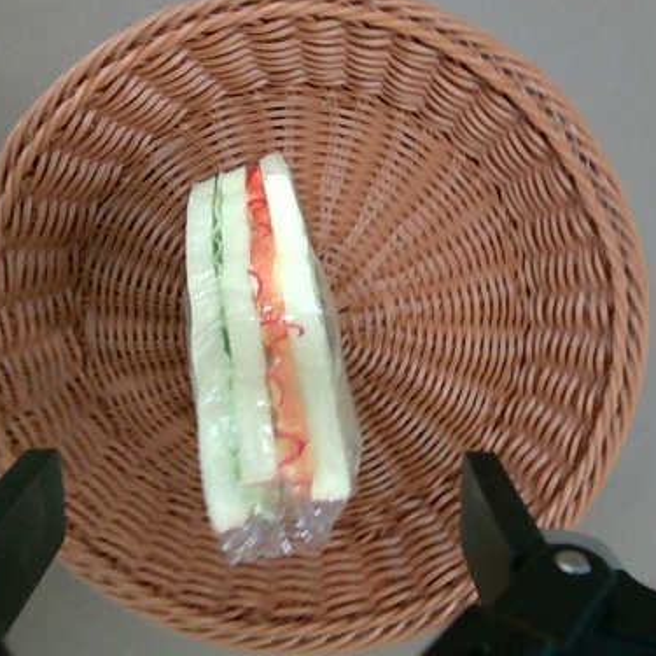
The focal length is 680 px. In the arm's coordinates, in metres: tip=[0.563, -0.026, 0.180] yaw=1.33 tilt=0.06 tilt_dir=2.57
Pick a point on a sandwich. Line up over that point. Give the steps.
Sandwich: pixel (261, 341)
Spot straight below the gripper: (277, 374)
Offset right in the picture ≈ -0.006 m
Offset up in the picture ≈ 0.010 m
Picture right, in the arm's axes = (cos(yaw), sin(yaw)) = (cos(1.33), sin(1.33)) = (0.238, 0.971)
Picture up, in the arm's axes = (-sin(yaw), cos(yaw)) = (-0.971, 0.238)
Move = offset right * picture right + offset up * picture up = -0.006 * (0.238, 0.971) + 0.010 * (-0.971, 0.238) = (-0.011, -0.003) m
Target = tip + move = (0.563, -0.026) + (-0.011, -0.003) = (0.552, -0.029) m
Distance to move = sqrt((-0.011)^2 + (-0.003)^2) = 0.011 m
Lined up already (within 0.02 m)? 0.011 < 0.02, so yes
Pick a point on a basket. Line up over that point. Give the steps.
Basket: pixel (488, 254)
Spot straight below the gripper: (277, 374)
Offset right in the picture ≈ 0.098 m
Offset up in the picture ≈ 0.031 m
Picture right, in the arm's axes = (cos(yaw), sin(yaw)) = (cos(1.33), sin(1.33)) = (0.238, 0.971)
Picture up, in the arm's axes = (-sin(yaw), cos(yaw)) = (-0.971, 0.238)
Move = offset right * picture right + offset up * picture up = 0.098 * (0.238, 0.971) + 0.031 * (-0.971, 0.238) = (-0.007, 0.103) m
Target = tip + move = (0.563, -0.026) + (-0.007, 0.103) = (0.556, 0.077) m
Distance to move = sqrt((-0.007)^2 + 0.103^2) = 0.103 m
Lined up already (within 0.02 m)? 0.103 >= 0.02, so no
